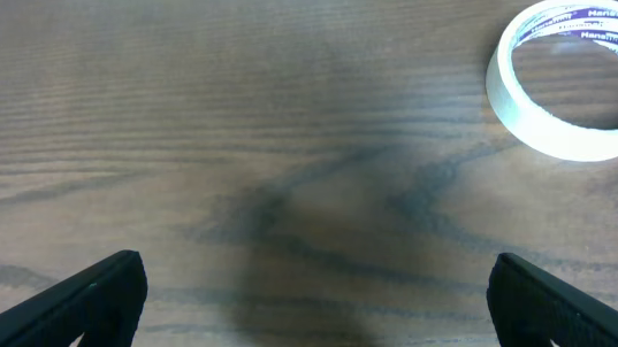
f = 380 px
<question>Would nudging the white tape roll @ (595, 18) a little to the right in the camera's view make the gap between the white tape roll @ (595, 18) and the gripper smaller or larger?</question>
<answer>larger</answer>
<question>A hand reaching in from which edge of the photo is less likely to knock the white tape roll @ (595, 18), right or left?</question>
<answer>left</answer>
